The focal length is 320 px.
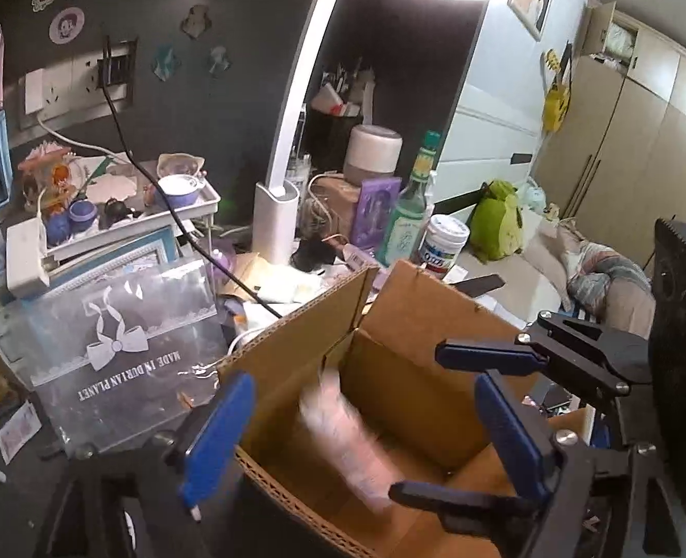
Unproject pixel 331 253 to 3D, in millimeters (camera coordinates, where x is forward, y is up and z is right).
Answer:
(463, 37, -17)

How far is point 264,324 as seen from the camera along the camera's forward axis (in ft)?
1.052

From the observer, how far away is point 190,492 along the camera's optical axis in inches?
2.44

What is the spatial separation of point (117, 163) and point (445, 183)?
2.445 feet

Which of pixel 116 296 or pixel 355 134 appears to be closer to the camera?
pixel 116 296

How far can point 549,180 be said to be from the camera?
2.072 metres

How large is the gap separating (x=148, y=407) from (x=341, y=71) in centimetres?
58.7

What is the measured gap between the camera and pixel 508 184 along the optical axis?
3.604 ft

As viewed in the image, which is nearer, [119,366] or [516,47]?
[119,366]

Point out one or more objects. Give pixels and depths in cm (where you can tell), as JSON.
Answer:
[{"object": "pink-and-white packet", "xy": [346, 438]}, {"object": "black cable", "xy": [185, 233]}, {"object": "jar", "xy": [444, 241], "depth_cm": 50.5}, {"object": "white desk lamp", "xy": [284, 195], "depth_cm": 41.3}, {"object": "open cardboard box", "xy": [408, 350], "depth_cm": 24.6}]

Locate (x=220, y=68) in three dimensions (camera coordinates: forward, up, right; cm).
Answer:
(36.6, 30.9, -18.5)

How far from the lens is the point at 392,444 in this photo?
285mm

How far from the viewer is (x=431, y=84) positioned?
1.450 feet

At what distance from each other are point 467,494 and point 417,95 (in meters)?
0.553

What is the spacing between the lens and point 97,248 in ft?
0.789

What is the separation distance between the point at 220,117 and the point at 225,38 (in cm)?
12.8

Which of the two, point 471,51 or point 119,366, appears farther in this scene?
point 471,51

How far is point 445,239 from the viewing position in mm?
504
